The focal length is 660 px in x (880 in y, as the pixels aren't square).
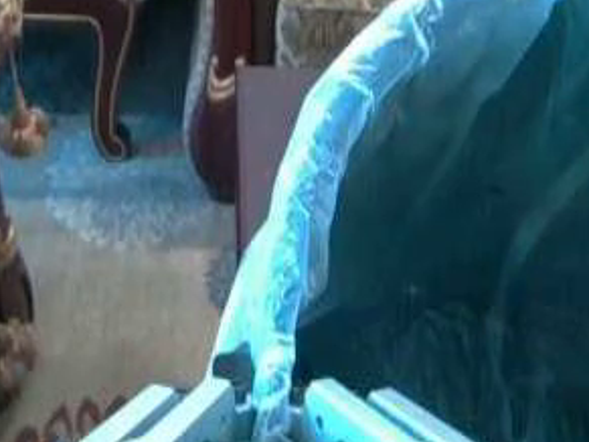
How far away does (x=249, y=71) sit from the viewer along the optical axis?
989 millimetres

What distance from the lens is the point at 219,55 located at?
4.539 ft

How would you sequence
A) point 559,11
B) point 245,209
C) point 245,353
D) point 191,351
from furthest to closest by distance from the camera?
point 191,351, point 245,209, point 559,11, point 245,353

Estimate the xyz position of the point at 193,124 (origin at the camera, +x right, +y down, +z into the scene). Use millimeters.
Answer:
(-235, -167, 1481)

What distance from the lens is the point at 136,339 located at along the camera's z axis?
130.3cm

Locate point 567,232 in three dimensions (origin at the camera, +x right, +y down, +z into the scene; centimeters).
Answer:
(10.6, 0.2, 27.0)

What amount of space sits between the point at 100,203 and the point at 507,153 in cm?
138.9

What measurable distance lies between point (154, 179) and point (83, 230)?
21.0 centimetres

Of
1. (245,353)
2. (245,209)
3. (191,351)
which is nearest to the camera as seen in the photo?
(245,353)

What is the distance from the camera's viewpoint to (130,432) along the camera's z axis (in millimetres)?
135

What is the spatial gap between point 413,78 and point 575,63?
66 mm

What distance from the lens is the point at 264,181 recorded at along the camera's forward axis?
80.2 centimetres

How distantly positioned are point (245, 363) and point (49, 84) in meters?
1.528

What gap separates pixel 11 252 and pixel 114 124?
0.508 meters

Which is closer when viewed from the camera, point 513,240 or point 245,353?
point 245,353

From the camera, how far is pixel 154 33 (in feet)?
4.886

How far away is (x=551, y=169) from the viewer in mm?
257

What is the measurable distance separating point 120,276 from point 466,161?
1236 millimetres

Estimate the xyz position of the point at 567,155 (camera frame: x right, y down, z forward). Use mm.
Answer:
(101, -19, 254)

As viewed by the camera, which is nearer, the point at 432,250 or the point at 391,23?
the point at 391,23

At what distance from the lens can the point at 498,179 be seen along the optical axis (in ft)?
0.838

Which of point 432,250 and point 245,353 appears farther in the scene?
point 432,250

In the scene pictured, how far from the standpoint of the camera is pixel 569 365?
292 millimetres
